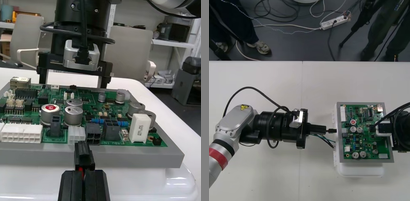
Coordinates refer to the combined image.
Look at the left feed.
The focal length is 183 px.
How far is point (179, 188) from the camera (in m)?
0.174
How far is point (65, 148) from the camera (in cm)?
15.2
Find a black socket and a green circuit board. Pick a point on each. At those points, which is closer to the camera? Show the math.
Black socket: pixel (94, 132), depth ≈ 15.9 cm
Green circuit board: pixel (24, 108), depth ≈ 20.7 cm
Comparison: 15.9 < 20.7
Closer to the camera: black socket
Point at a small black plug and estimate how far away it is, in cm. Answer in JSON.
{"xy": [84, 160], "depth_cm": 11.7}
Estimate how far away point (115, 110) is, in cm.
23.1
